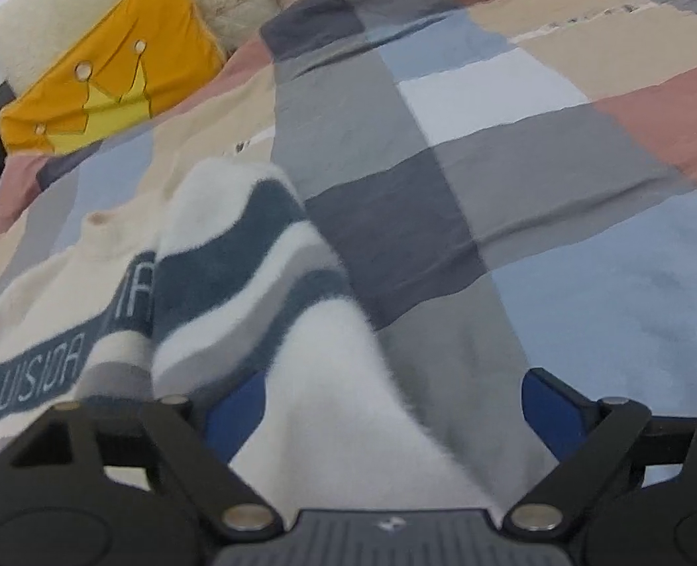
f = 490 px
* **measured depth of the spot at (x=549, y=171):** 0.338 m
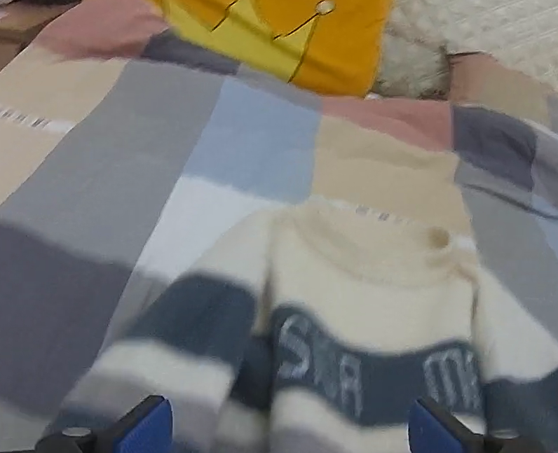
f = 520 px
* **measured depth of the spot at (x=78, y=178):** 0.566 m
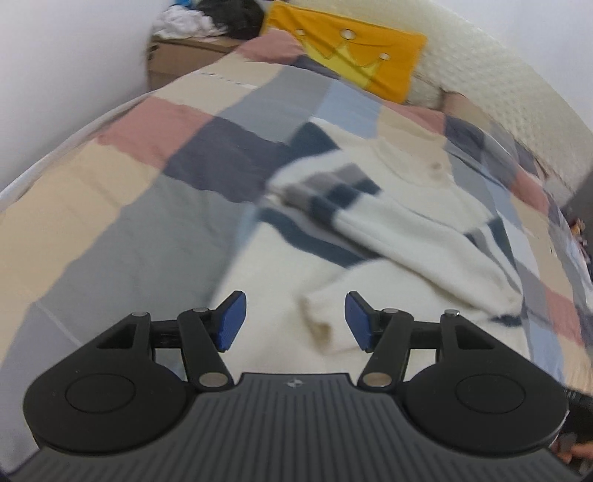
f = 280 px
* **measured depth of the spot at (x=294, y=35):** 0.877 m
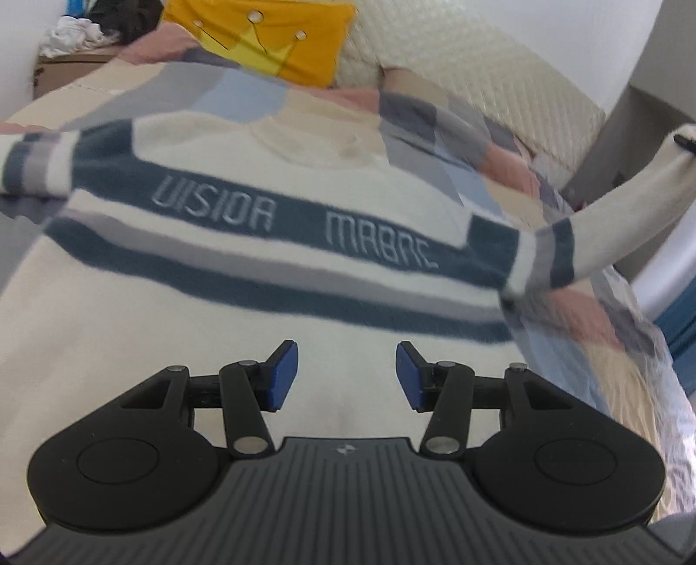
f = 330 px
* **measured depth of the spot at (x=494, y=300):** 0.377 m
